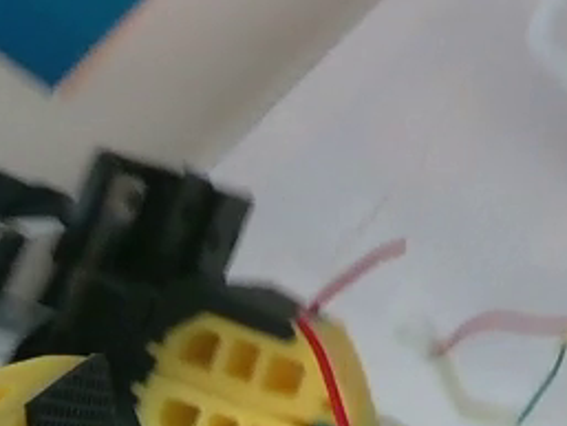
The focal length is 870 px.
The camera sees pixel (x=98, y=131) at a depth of 85.1cm.
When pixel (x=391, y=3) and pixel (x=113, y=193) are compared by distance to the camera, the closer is pixel (x=113, y=193).
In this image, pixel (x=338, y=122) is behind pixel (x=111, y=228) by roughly 47.8cm.
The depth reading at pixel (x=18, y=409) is 8.4cm.
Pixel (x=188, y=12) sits 81.5cm from the camera.
